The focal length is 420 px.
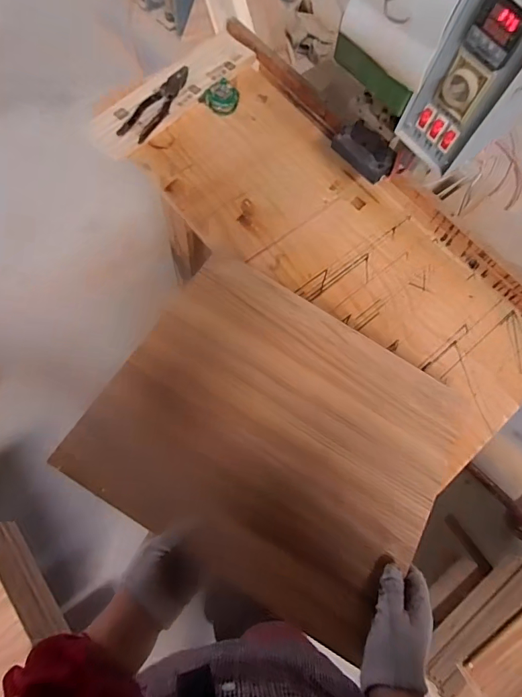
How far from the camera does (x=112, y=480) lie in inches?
18.41

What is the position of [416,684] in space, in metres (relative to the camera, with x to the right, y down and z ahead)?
(0.148, 0.318, 0.394)

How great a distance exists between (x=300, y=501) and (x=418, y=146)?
46.0 cm

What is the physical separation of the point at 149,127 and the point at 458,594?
1370mm

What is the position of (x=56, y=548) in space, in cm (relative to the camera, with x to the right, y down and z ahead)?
(-59.3, 57.8, 120.4)

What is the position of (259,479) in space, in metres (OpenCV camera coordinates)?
(-0.001, 0.159, 0.504)

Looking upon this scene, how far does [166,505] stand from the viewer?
1.559 ft

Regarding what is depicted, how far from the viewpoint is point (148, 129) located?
71.7 centimetres

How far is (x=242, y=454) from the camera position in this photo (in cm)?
50.9

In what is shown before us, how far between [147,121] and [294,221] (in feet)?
1.018

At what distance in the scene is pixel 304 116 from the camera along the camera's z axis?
0.784 meters

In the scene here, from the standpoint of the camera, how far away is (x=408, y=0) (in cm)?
40.9

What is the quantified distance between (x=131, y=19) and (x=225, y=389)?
175.8 centimetres

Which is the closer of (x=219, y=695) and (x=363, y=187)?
(x=219, y=695)

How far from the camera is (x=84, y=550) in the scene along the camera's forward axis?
48.14 inches

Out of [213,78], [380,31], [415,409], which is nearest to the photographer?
[380,31]

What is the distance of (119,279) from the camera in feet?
5.367

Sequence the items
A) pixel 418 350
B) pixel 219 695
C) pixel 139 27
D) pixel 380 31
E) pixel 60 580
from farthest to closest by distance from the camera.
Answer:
pixel 139 27, pixel 60 580, pixel 418 350, pixel 380 31, pixel 219 695

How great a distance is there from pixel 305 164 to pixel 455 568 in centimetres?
116.5

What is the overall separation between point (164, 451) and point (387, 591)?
288mm

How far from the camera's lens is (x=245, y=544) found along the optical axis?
479mm

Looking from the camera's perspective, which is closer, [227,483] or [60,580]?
[227,483]
